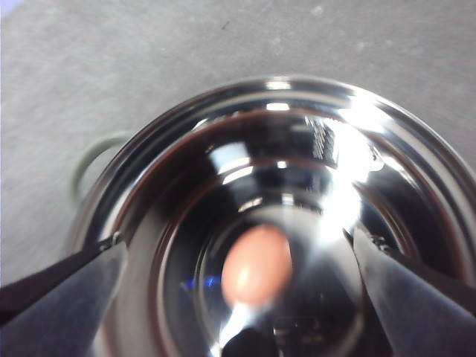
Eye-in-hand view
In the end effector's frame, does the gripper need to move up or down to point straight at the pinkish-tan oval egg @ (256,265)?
You'd move down.

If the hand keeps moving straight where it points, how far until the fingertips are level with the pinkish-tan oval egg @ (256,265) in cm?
About 7.2 cm along the axis.

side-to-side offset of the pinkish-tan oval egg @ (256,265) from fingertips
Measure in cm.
Approximately 0.9 cm to the right.

